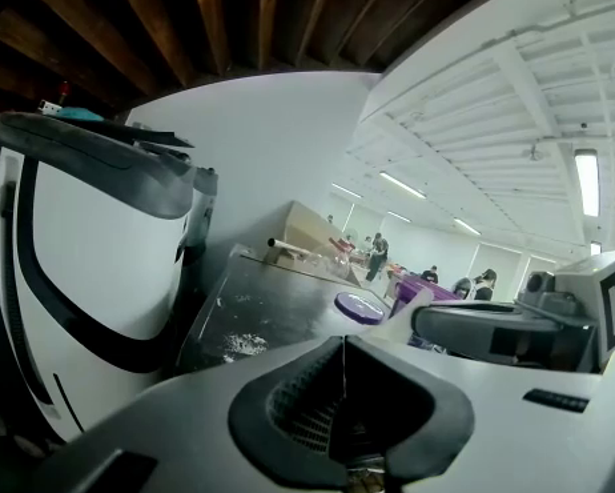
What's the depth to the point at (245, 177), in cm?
146.7 centimeters
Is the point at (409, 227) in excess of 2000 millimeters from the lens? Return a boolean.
true
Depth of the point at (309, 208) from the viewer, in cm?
166.3 centimeters
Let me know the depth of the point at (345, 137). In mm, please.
1576 millimeters
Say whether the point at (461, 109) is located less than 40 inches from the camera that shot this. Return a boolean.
false
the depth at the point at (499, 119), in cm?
115.7 centimeters
